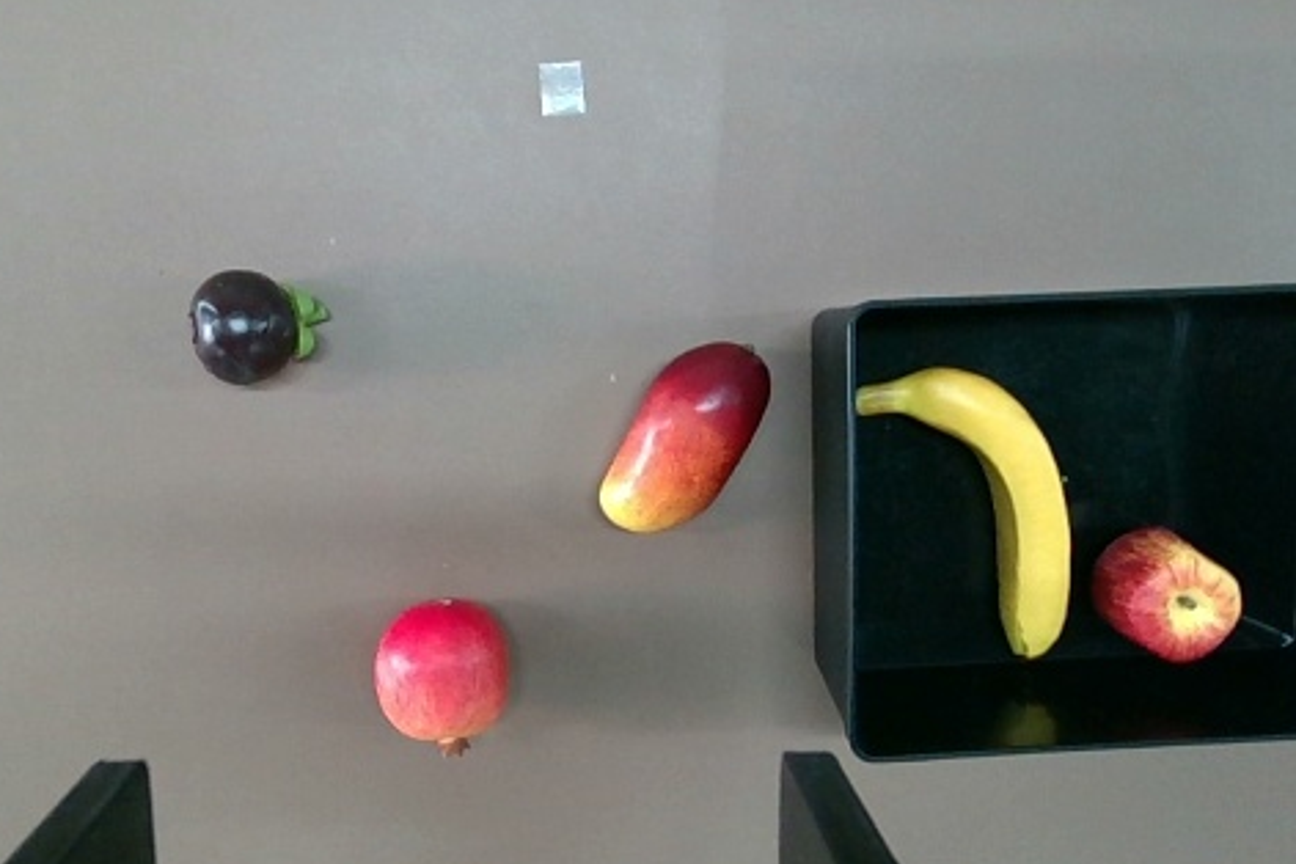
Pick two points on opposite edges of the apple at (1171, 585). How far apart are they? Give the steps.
Physical size ≈ 6.1 cm
Edges: (1132, 640), (1196, 551)
Size in the image = √((1196 - 1132)² + (640 - 551)²) = 110 px
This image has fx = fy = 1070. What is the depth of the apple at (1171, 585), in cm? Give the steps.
Depth = focal length · physical size / size in the image = 1070 · 6.1 / 110 = 59.3 cm
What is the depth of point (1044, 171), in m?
0.620
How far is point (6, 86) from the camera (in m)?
0.600
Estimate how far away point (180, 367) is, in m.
0.620
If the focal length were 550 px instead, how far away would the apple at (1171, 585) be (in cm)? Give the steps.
Depth = focal length · physical size / size in the image = 550 · 6.1 / 110 = 30.5 cm
